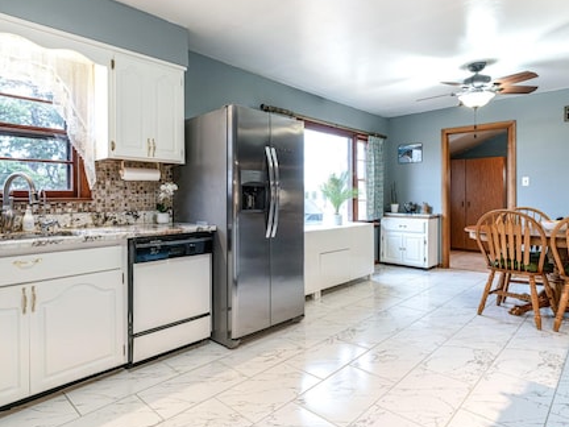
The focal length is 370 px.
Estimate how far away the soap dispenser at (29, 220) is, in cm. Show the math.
Edges: (28, 204), (27, 232)
Real size ≈ 17.2 cm
Size in pixels = √((28 - 27)² + (232 - 204)²) = 28 px
Depth = focal length × real size / size in pixels = 370 × 17.2 / 28 = 227.3 cm
